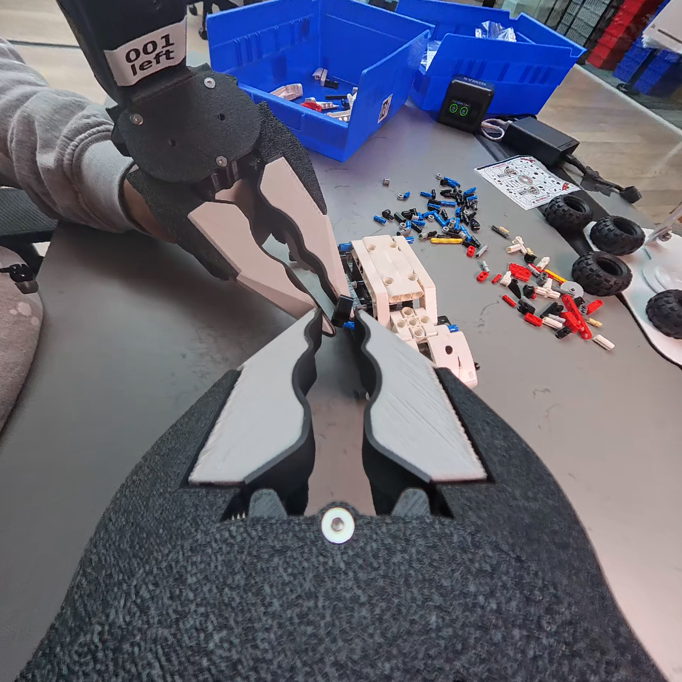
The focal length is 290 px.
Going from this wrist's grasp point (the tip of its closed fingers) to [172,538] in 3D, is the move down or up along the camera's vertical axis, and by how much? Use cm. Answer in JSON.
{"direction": "down", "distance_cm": 5.1}

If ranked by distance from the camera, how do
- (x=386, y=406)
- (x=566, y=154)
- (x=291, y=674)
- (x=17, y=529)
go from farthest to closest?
(x=566, y=154)
(x=17, y=529)
(x=386, y=406)
(x=291, y=674)

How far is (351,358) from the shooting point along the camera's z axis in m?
0.246

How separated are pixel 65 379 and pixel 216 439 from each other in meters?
0.217

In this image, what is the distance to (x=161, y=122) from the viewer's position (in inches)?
5.87

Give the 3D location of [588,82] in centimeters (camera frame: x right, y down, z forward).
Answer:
(273.8, -285.5, 316.6)

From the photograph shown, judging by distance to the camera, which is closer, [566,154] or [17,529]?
[17,529]

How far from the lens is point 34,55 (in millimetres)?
1913

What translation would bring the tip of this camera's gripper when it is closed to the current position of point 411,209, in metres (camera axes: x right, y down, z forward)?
(0.088, -0.149, 0.202)

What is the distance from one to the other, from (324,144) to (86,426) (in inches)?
16.00

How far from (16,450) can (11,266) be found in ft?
0.418

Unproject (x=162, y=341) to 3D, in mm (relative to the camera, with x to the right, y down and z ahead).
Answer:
(-145, 1, 232)

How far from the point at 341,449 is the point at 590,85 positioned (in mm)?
4912

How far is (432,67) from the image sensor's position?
47.2 cm

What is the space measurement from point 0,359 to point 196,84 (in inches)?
8.15

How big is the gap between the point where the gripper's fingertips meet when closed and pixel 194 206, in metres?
0.099

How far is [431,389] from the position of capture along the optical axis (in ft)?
0.287

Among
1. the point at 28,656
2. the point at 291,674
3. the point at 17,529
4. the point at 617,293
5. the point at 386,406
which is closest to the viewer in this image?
the point at 291,674

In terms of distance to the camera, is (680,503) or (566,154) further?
(566,154)

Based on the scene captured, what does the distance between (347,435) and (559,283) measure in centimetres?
30.3

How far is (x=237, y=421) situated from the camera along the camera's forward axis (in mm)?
76

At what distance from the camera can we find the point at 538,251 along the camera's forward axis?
355mm

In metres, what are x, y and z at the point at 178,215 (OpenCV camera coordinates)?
(-0.087, -0.067, 0.153)

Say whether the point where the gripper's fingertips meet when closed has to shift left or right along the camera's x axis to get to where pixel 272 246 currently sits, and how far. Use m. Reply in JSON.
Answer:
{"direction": "left", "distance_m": 0.072}

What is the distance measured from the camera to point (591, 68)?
3483mm

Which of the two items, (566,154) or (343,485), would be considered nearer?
(343,485)

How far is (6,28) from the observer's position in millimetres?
2053
